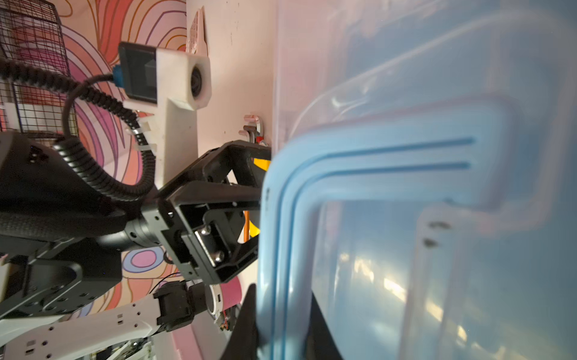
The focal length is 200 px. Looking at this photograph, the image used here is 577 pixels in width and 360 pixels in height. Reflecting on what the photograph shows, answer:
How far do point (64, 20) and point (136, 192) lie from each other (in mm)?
672

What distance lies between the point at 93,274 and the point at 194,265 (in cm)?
10.9

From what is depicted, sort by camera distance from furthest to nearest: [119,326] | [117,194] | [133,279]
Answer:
1. [133,279]
2. [119,326]
3. [117,194]

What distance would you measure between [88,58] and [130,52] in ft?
2.06

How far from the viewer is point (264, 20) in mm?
295

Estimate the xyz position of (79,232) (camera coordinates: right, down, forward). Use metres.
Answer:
(-0.136, 0.035, 0.139)

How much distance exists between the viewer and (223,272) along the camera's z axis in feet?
0.45

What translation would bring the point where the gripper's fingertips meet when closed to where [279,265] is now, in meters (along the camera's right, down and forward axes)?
(0.002, -0.026, -0.033)

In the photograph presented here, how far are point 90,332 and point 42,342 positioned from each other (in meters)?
0.05

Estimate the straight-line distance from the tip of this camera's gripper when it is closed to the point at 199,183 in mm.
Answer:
76

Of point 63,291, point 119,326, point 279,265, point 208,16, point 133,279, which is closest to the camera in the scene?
point 279,265

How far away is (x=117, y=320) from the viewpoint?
364 millimetres

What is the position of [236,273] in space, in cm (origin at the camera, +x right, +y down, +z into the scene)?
(-2.8, 5.9, 13.6)

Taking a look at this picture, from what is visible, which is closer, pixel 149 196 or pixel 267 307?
pixel 267 307

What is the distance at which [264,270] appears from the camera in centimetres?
6.4

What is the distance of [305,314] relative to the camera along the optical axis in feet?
0.21

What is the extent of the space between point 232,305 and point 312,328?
42.4 centimetres

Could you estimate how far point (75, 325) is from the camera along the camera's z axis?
0.33 metres

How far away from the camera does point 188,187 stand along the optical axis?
125 mm

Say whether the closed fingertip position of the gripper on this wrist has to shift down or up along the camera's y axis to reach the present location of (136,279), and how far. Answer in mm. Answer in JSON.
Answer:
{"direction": "down", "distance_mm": 269}

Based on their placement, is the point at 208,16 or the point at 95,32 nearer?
the point at 208,16

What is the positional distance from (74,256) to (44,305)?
0.05 m

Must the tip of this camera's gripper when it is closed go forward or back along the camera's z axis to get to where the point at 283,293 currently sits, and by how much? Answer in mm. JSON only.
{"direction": "back", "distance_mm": 32}

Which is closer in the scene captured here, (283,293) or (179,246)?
(283,293)

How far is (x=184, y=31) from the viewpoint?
2.139ft

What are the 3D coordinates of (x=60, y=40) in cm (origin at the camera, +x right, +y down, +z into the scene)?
(-51.5, -31.1, 48.1)

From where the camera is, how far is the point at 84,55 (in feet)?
1.74
